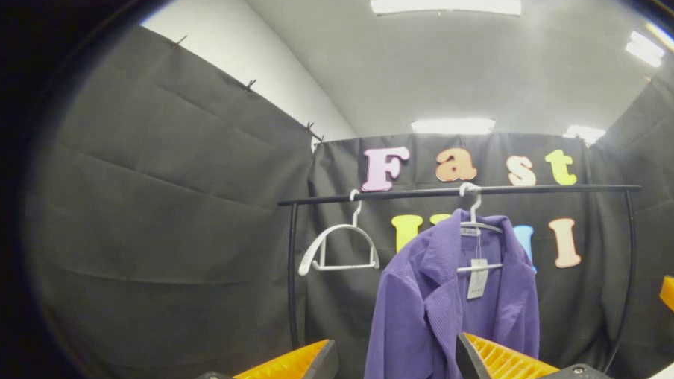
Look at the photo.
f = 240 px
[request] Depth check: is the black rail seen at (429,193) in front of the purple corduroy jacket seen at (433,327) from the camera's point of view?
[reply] no
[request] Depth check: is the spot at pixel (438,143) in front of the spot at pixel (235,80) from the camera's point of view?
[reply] no
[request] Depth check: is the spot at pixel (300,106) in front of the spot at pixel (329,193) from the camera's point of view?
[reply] no
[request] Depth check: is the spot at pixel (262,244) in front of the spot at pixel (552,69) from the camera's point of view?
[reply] yes
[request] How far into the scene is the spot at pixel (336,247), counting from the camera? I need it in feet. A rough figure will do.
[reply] 4 feet
